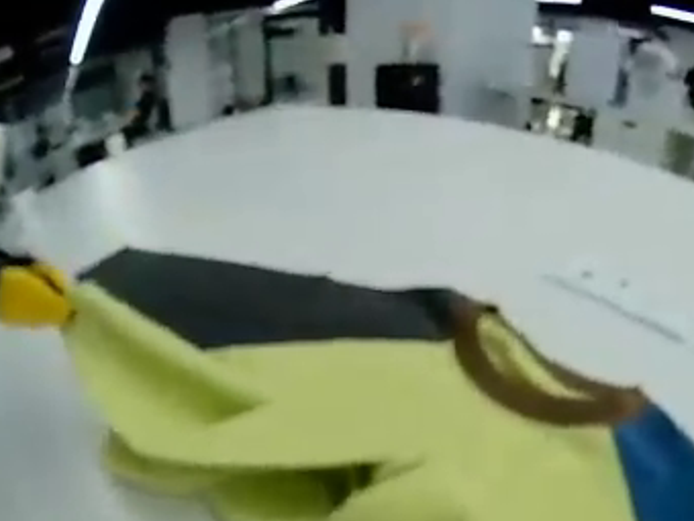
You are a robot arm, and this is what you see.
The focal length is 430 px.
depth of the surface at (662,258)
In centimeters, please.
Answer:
Relative to the camera, the surface at (662,258) sits at a depth of 36.7 cm.
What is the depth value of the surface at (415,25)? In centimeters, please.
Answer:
The estimated depth of the surface at (415,25) from the camera is 240.3 cm.
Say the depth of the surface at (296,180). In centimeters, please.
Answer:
The z-distance from the camera to the surface at (296,180) is 66.5 cm.
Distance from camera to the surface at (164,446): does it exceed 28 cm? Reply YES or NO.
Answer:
NO.
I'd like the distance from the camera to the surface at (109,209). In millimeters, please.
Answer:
The estimated depth of the surface at (109,209) from the camera is 733 mm.
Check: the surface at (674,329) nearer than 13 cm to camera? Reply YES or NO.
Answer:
NO.
